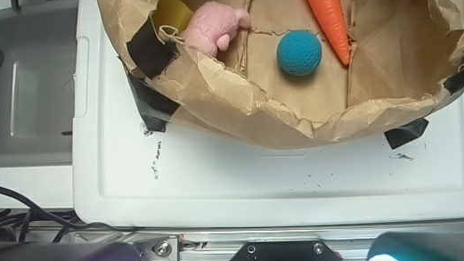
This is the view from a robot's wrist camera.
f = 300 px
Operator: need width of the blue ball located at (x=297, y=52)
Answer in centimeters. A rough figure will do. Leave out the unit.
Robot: 4
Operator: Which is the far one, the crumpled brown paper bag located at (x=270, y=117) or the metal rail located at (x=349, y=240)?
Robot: metal rail
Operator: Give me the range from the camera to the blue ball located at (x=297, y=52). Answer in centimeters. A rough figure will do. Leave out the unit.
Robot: 26
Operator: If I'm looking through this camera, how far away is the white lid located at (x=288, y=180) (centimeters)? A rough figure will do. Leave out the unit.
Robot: 28
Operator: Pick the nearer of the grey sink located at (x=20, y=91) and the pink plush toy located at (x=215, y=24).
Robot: pink plush toy
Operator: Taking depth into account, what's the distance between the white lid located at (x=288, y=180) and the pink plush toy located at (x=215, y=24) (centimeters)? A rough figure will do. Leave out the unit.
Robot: 16
